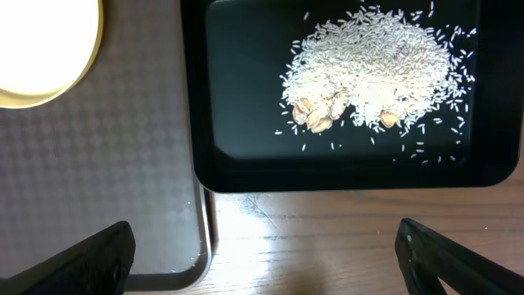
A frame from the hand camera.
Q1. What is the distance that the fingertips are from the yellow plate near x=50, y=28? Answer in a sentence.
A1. The straight-line distance between the gripper tips and the yellow plate is 30.7 centimeters.

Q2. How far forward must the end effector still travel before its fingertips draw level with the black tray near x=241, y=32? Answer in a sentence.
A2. Along the tool axis, the black tray near x=241, y=32 sits beyond the tool tip by 20.2 centimeters.

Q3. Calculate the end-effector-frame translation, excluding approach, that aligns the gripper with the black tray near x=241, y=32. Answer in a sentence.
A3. Before approaching the black tray near x=241, y=32, the arm must first move 1.9 centimeters to the left and 6.5 centimeters up.

